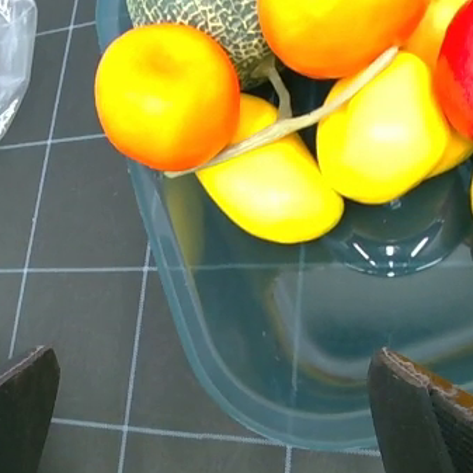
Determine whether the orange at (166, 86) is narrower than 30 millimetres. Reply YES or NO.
NO
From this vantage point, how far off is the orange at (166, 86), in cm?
25.8 centimetres
